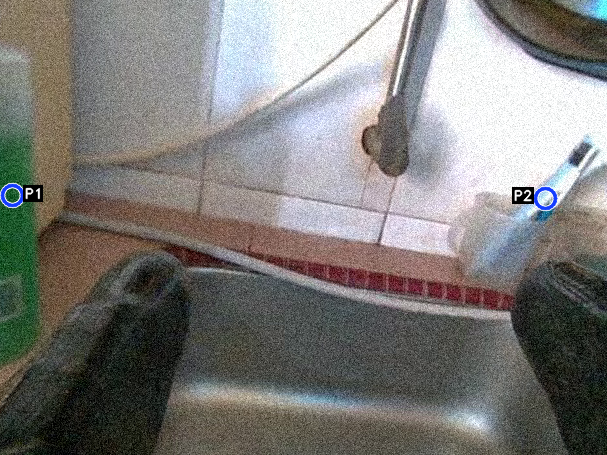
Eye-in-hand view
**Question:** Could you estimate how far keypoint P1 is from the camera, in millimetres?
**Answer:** ~264 mm.

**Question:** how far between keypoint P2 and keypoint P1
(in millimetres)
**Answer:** ~419 mm.

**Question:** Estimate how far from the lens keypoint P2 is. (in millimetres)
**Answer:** ~469 mm.

